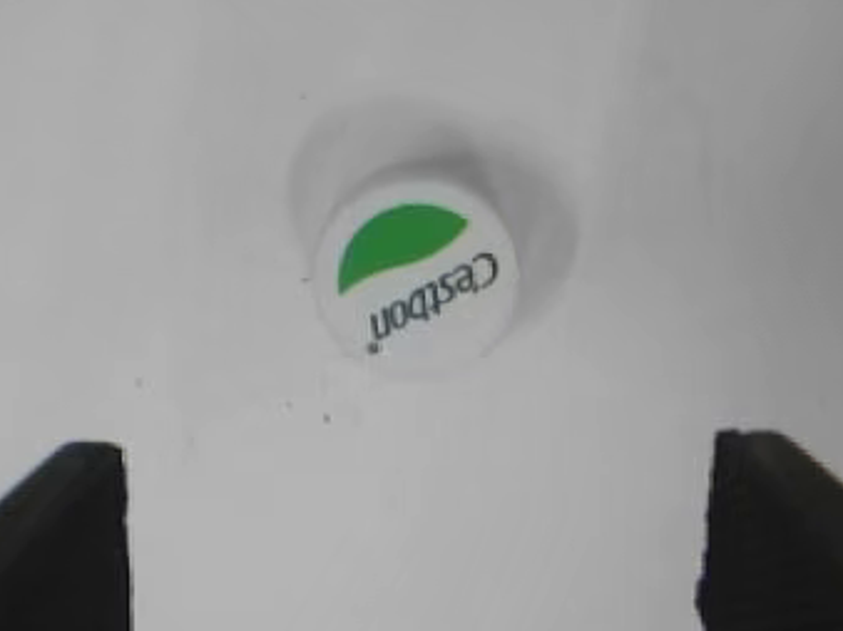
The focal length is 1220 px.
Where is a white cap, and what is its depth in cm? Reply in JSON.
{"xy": [419, 274], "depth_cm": 17.2}
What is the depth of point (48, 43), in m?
0.175
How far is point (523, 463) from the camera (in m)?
0.190
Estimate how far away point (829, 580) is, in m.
0.090
